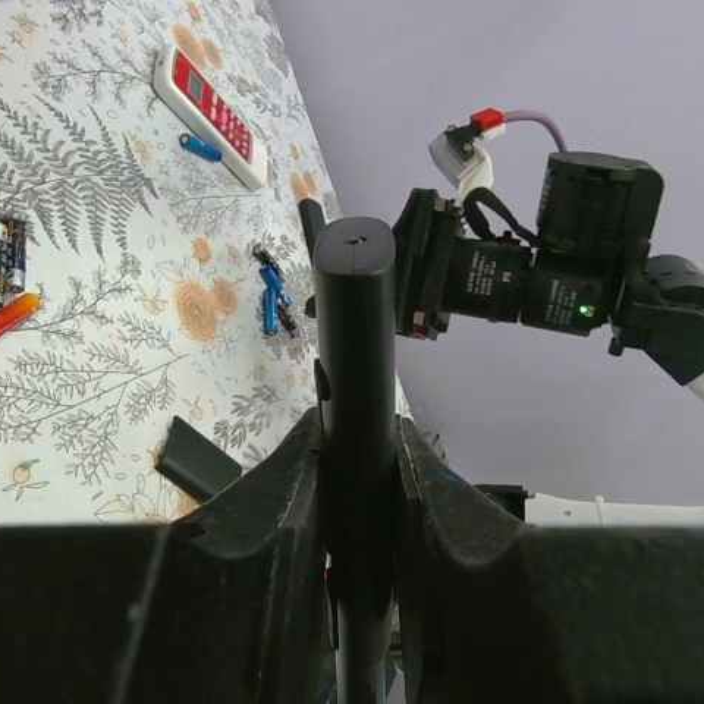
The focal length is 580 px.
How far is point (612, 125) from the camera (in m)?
0.675
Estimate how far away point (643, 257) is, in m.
0.365
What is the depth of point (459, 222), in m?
0.405
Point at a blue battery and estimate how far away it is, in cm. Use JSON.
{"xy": [191, 143], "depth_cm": 45.8}
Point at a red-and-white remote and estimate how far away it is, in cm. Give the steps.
Location: (191, 96)
Edges: (157, 58), (265, 180)
Apparent size = sqrt((265 - 157)^2 + (180 - 58)^2) = 163 px
Real size: about 13.2 cm
Depth = focal length * real size / apparent size = 580 * 13.2 / 163 = 47.0 cm
